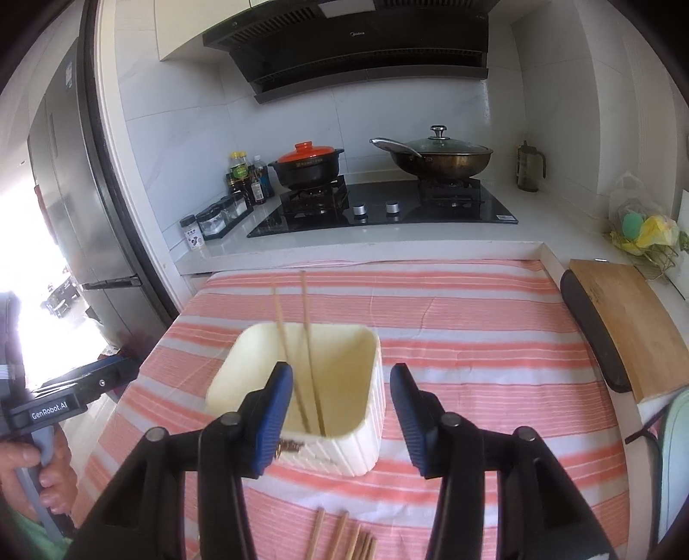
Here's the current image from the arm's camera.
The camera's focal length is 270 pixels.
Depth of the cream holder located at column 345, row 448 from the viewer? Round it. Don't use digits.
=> nineteen centimetres
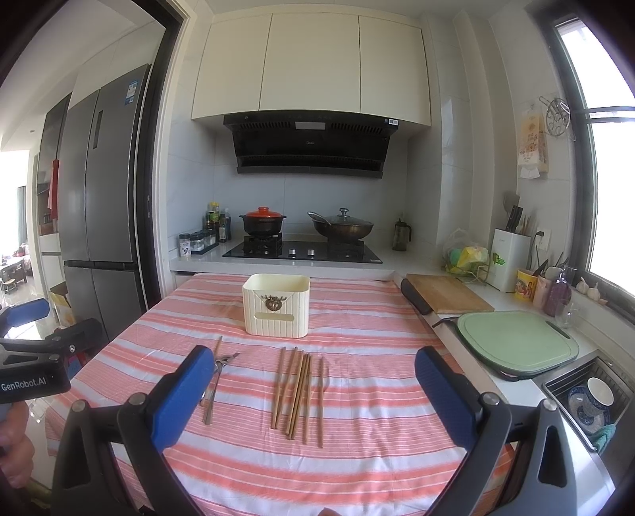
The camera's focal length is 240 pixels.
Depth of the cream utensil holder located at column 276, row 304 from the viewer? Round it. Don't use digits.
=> fifty-seven centimetres
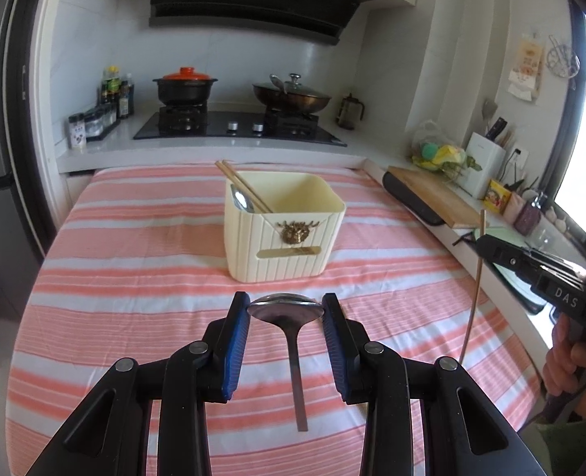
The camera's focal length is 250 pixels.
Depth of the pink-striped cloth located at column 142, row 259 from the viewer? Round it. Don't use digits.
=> thirty-six centimetres
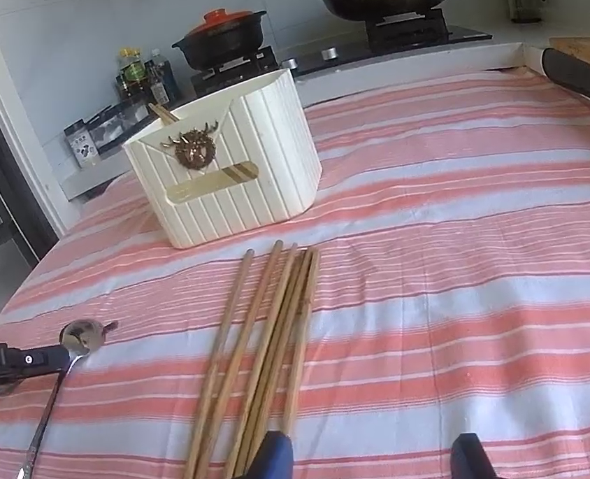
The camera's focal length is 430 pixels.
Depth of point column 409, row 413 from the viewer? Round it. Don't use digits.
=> nineteen centimetres
